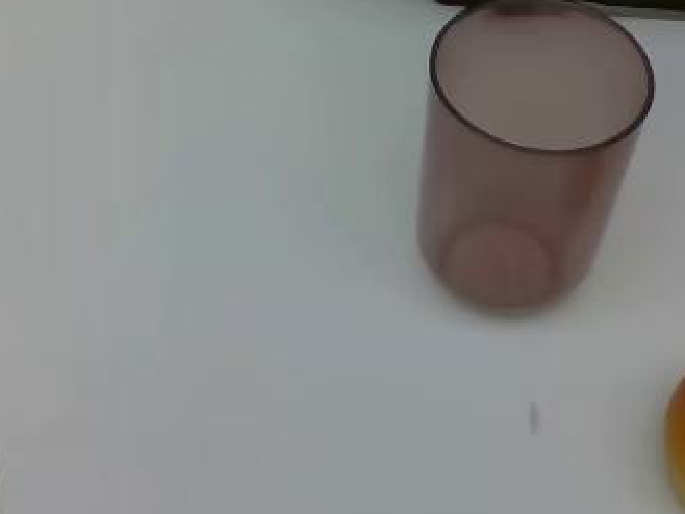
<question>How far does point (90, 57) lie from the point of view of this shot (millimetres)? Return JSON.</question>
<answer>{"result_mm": 530}</answer>
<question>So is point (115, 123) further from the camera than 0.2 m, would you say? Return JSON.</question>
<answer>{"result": true}</answer>
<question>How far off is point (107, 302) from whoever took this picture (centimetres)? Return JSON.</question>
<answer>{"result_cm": 45.7}</answer>
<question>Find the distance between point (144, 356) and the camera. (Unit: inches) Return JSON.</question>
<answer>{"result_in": 17.5}</answer>
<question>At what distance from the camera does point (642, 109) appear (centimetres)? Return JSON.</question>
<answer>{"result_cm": 38.6}</answer>
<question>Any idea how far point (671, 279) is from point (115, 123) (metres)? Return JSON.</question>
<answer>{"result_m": 0.225}</answer>
